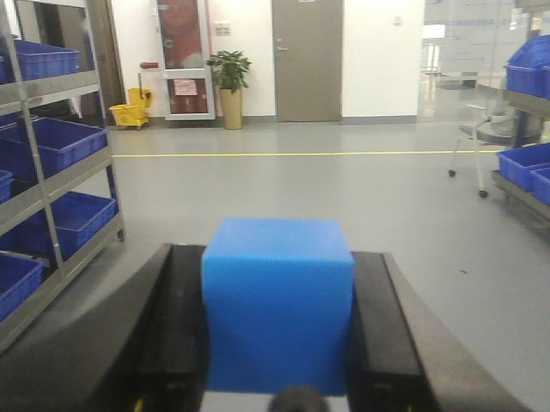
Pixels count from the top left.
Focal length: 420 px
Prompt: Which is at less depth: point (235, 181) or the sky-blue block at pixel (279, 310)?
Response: The sky-blue block at pixel (279, 310)

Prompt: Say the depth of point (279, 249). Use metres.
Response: Approx. 0.091 metres

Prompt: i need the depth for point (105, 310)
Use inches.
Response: Approx. 3.2 inches

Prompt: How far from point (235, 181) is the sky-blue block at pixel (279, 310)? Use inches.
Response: Approx. 132.6 inches

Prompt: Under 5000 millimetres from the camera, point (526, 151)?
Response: Yes

